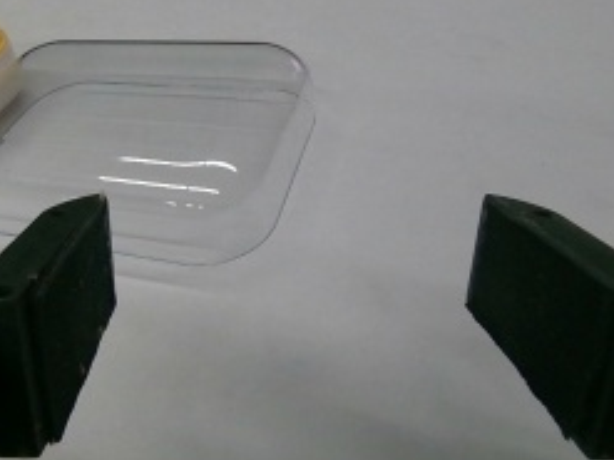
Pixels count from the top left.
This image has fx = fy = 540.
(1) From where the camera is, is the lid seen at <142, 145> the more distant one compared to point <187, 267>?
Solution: Yes.
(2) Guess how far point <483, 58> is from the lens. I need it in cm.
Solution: Somewhere near 22.8 cm.
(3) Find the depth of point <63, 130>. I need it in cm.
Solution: 21.5 cm.
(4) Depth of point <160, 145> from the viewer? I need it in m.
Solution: Looks like 0.203 m.
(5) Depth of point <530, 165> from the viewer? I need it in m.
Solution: Maybe 0.182 m.
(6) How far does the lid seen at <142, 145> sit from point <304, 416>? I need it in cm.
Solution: Approximately 12.4 cm.
